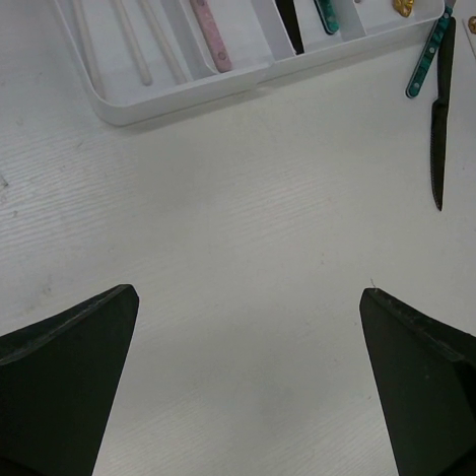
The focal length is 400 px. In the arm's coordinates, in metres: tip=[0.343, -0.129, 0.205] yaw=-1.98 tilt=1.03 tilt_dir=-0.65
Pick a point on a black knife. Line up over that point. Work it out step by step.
Black knife: at (445, 58)
Spot straight below the gripper: (174, 292)
Error right in the picture ≈ 0.281 m
Error up in the picture ≈ 0.253 m
Picture right, in the arm's axes = (cos(yaw), sin(yaw)) = (cos(-1.98), sin(-1.98)) = (-0.398, -0.917)
Picture up, in the arm's axes = (-sin(yaw), cos(yaw)) = (0.917, -0.398)
Move = error right × picture right + error up × picture up = 0.281 × (-0.398, -0.917) + 0.253 × (0.917, -0.398) = (0.120, -0.358) m
Target = tip + move = (0.343, -0.129) + (0.120, -0.358) = (0.463, -0.487) m
Distance to move = √(0.120² + (-0.358)²) = 0.378 m
Lined up to begin with (within 0.02 m)? 0.378 ≥ 0.02, so no
